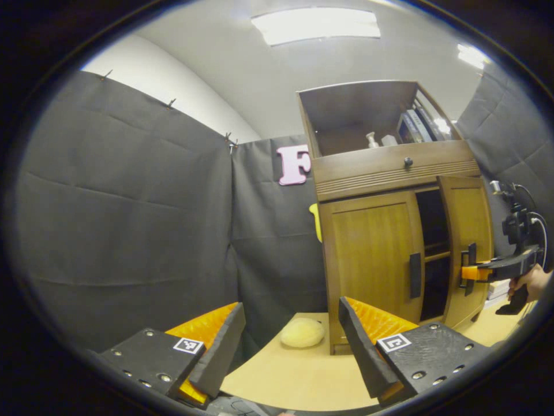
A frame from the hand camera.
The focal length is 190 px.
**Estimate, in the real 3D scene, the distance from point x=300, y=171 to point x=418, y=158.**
70.7cm

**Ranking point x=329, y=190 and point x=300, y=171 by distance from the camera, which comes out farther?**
point x=300, y=171

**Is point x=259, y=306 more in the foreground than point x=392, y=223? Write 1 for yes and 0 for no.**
0

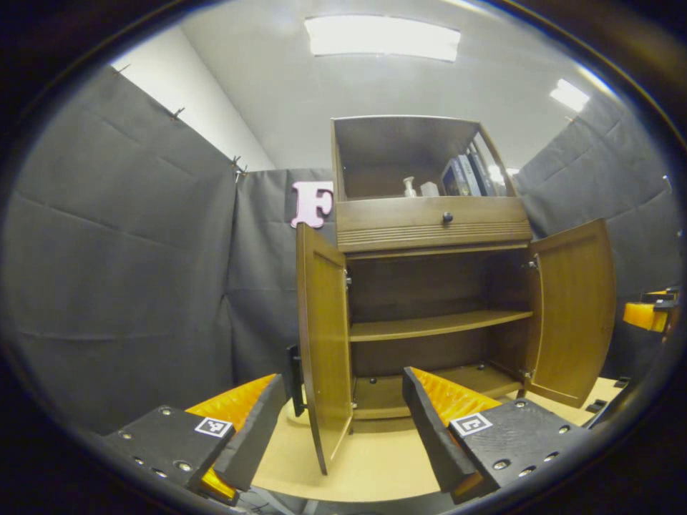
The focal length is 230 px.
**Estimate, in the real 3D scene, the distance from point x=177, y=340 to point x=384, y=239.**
88.0cm

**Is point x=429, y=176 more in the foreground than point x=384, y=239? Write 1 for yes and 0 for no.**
0

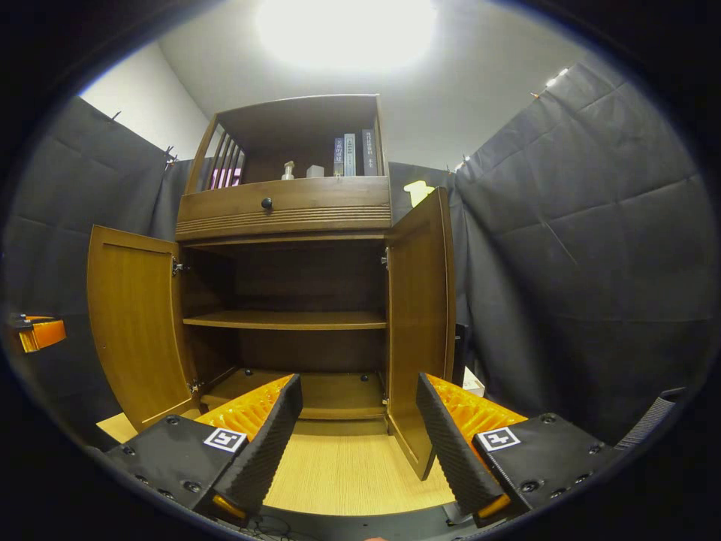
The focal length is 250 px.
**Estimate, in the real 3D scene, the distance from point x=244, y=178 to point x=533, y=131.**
125.6cm

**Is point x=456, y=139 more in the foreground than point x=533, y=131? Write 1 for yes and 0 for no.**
0

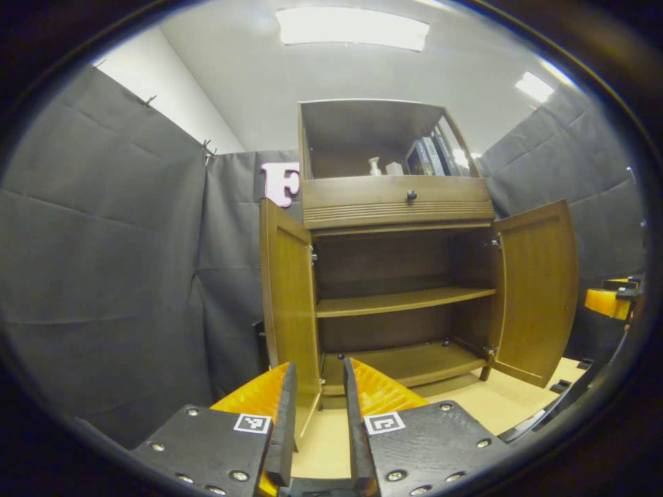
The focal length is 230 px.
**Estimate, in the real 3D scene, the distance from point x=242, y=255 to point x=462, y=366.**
118.3cm

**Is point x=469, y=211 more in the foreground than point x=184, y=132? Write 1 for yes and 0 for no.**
1

